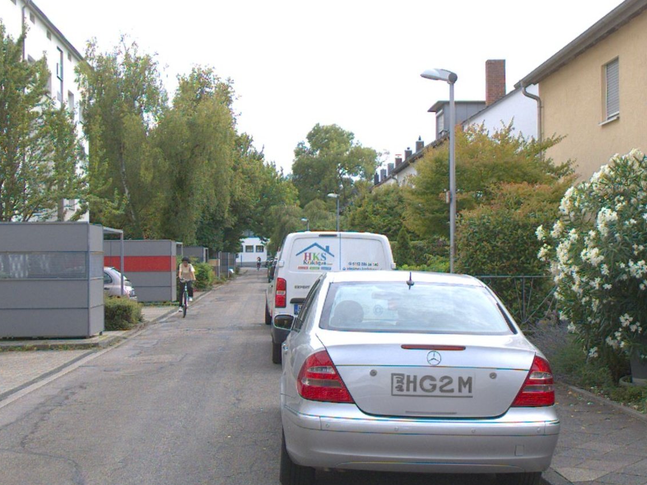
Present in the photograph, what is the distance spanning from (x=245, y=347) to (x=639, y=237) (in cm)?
862

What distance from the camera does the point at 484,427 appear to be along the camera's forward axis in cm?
536

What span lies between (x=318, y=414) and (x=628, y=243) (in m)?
5.04

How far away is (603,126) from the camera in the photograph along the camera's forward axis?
65.7 feet

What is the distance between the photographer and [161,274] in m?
34.8

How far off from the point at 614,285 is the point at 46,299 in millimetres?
12271

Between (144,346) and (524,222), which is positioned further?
(144,346)

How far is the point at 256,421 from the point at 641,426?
11.5 feet

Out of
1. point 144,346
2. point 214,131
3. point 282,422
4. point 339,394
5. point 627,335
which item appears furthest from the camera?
point 214,131

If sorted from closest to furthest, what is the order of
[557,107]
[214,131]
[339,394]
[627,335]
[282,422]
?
1. [339,394]
2. [282,422]
3. [627,335]
4. [557,107]
5. [214,131]

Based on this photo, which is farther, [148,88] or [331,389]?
[148,88]

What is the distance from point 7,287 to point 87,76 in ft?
104

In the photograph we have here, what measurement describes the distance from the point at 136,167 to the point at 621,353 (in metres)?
41.2

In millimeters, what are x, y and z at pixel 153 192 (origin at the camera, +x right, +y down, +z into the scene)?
(-9562, -2658, 52322)

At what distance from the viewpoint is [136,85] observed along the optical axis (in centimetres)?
4926

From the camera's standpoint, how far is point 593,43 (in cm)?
2022

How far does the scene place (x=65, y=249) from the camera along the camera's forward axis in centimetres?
1877

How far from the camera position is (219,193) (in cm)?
5213

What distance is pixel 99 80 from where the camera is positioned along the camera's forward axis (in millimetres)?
50068

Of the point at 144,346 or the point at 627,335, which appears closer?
the point at 627,335

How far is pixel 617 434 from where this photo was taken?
25.5 ft

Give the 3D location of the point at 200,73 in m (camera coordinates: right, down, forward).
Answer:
(-8.81, -11.49, 66.29)

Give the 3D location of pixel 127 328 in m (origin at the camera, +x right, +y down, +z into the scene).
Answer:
(-4.68, 1.98, 22.15)
